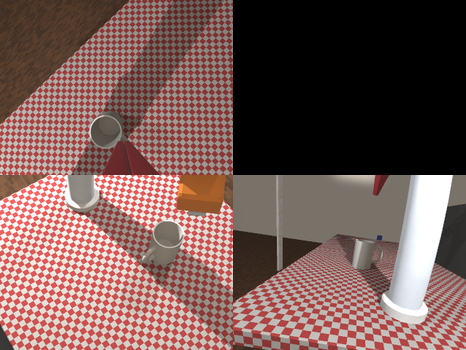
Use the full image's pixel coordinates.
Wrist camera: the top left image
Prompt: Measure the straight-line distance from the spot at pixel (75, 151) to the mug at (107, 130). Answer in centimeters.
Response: 10.9 centimeters

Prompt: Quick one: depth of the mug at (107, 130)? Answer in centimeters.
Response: 36.4 centimeters

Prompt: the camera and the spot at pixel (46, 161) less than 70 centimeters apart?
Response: yes

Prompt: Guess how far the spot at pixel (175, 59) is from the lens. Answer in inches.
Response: 14.7 inches

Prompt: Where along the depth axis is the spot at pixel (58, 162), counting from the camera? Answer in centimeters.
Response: 36.8 centimeters

